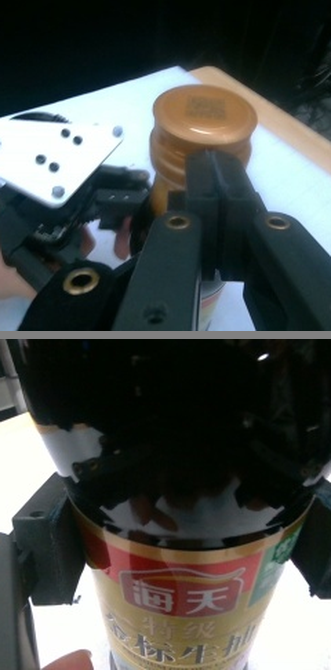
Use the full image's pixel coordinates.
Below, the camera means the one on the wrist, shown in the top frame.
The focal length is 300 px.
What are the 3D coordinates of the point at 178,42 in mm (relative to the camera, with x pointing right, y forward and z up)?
(55, 1209, 499)

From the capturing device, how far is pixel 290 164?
0.44 meters

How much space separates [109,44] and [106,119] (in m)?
0.62

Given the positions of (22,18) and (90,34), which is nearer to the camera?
(22,18)

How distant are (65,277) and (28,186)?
8.5cm

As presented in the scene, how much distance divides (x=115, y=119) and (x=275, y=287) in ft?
1.50

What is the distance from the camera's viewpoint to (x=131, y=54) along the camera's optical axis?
3.574 ft

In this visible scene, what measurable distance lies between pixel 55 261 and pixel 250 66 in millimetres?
1451

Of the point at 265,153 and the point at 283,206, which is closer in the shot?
the point at 283,206

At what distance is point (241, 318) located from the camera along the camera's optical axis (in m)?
0.29

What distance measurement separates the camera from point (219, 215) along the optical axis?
0.261 ft

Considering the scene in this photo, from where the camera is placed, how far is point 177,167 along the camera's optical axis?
0.364 ft

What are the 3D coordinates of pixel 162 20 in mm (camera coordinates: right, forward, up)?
(-10, 1088, 528)

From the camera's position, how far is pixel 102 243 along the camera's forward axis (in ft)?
1.10

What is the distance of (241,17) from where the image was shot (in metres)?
1.33

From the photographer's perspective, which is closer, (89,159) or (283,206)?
(89,159)

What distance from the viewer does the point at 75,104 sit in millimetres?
512

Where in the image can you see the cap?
(204, 120)
